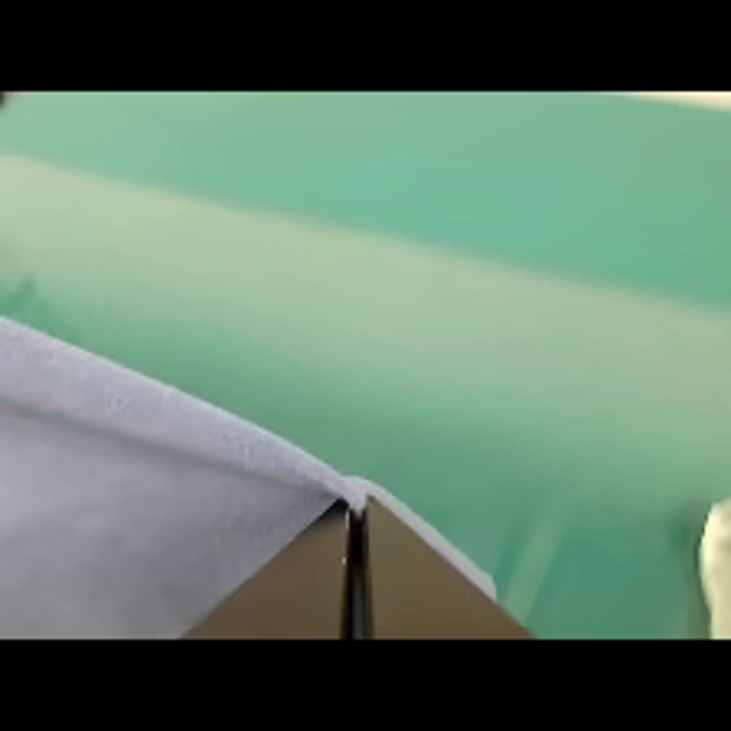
Guess how far pixel (x=719, y=494) is from the lens. Measure in cm. Tell me briefly. Pixel (x=719, y=494) sits about 60.1 centimeters away.
Pixel (x=465, y=592) and pixel (x=478, y=429): which one is nearer to the camera? Tell me briefly. Pixel (x=465, y=592) is closer to the camera.
Please estimate how far pixel (x=386, y=536) lies from pixel (x=465, y=592). Measure in cm. Tell me briefly. It's about 2.8 centimeters.
Tell me how far it is between pixel (x=500, y=376) and pixel (x=233, y=605). Measure in cm. Tell me briefly. approx 60.4 centimeters
Which sits closer to the camera, pixel (x=699, y=566) or pixel (x=386, y=536), in this frame? Tell me briefly. The nearer one is pixel (x=386, y=536).
